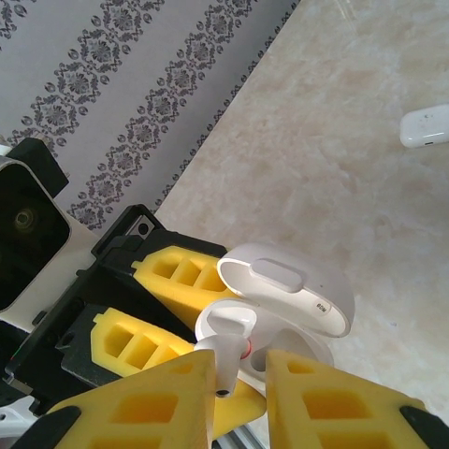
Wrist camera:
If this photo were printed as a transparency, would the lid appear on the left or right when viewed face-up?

right

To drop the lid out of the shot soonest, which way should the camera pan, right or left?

left

